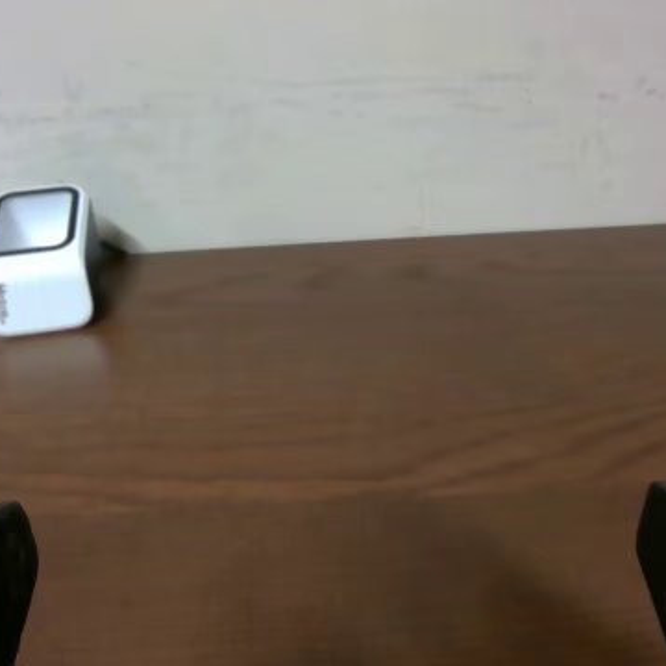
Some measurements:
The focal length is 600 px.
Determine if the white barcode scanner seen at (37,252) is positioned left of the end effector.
yes
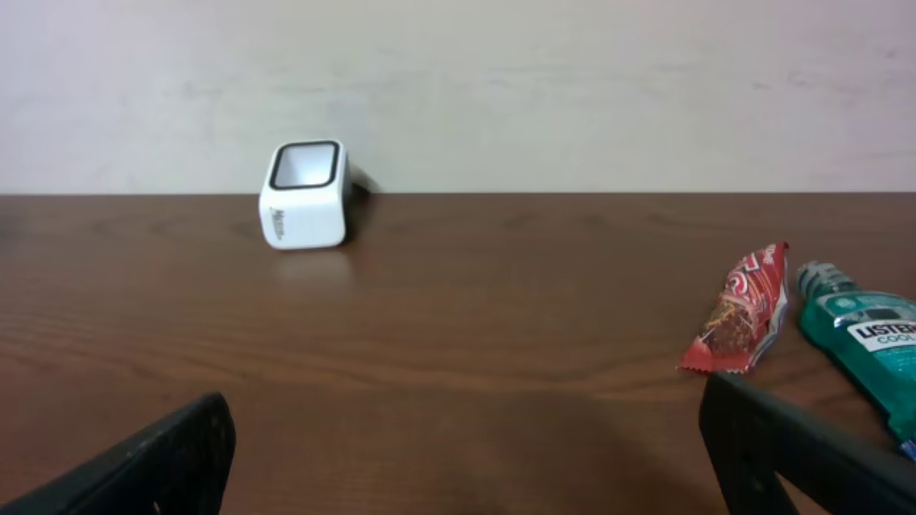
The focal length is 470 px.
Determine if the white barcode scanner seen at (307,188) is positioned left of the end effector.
yes
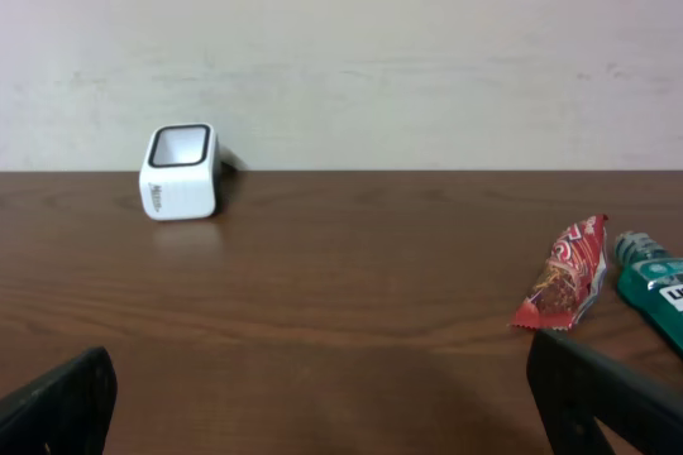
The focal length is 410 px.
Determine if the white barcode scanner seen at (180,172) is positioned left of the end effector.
yes
